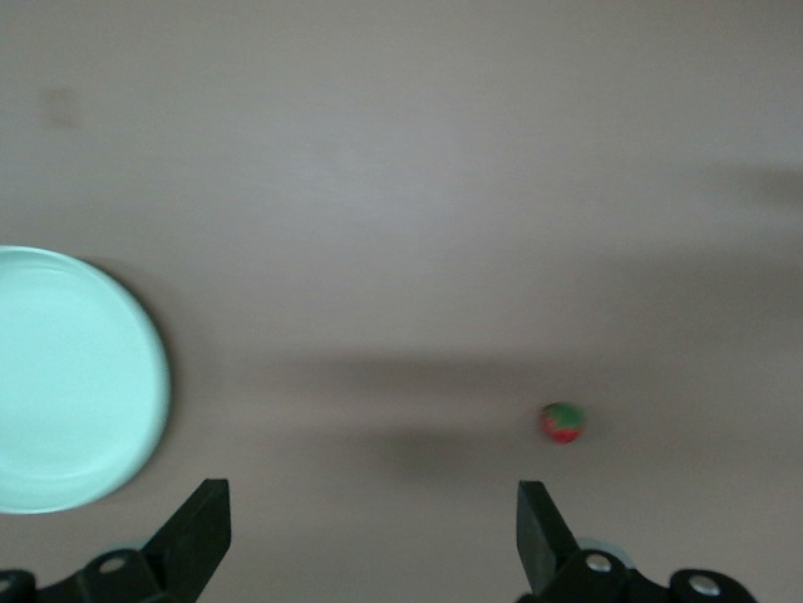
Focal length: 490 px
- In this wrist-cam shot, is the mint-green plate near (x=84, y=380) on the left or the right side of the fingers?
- left
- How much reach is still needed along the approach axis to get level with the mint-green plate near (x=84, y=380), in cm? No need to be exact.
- roughly 21cm
